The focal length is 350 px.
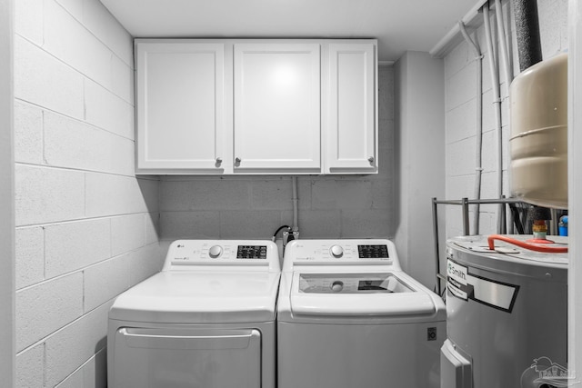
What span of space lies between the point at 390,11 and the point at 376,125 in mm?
598

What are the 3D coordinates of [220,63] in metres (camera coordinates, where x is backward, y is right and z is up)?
(-2.02, -0.41, 0.76)

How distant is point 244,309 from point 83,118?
1.08m

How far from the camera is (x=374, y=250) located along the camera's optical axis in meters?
2.12

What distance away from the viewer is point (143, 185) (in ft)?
7.09

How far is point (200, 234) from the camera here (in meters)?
2.42

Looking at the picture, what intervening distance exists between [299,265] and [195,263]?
2.05ft

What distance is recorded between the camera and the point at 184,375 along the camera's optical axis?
143cm

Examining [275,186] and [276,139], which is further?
[275,186]

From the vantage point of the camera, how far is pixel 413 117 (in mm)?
2236

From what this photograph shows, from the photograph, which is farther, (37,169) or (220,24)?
(220,24)

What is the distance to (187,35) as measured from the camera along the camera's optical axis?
2.03m

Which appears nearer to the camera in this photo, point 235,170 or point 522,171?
point 522,171

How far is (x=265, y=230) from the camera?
7.95ft

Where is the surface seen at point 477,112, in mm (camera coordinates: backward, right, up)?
(-1834, 986, 432)

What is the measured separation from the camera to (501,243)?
2.68ft

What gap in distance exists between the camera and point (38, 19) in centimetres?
124

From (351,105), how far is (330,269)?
97cm

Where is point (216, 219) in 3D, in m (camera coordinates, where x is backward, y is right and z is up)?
(-2.42, -0.52, -0.18)

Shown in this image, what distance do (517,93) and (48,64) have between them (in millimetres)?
1499

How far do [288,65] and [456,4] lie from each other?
2.95 ft

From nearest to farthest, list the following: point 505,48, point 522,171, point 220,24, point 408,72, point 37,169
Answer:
point 522,171, point 37,169, point 505,48, point 220,24, point 408,72

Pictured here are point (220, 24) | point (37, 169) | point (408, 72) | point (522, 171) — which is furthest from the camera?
point (408, 72)
